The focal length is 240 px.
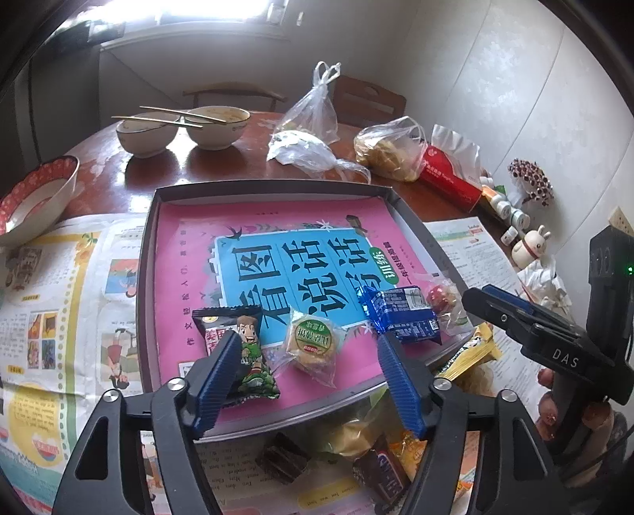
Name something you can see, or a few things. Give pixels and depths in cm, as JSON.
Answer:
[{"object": "desk", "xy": [222, 159], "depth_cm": 34.0}, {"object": "cartoon packet", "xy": [247, 345], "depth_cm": 14.8}]

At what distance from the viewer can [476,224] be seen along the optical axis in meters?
0.42

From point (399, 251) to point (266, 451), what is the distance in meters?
0.25

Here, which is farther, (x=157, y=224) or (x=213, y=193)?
(x=213, y=193)

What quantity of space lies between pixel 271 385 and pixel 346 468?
0.291ft

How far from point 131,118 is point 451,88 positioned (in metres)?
1.20

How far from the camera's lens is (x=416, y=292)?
21.0cm

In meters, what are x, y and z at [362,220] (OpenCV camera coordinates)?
(0.063, -0.064, 0.298)

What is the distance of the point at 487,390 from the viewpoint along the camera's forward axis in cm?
17.0

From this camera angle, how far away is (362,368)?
18.0cm

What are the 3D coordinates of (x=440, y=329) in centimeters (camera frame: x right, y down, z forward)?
(11.8, 5.3, 20.0)

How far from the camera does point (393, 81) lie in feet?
3.35

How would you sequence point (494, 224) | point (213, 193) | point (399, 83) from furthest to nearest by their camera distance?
1. point (399, 83)
2. point (494, 224)
3. point (213, 193)

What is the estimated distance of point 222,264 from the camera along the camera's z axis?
0.676ft

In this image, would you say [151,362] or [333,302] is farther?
[333,302]

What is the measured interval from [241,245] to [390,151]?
34.8cm

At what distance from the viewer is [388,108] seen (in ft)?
3.39

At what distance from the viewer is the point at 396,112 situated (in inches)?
41.01
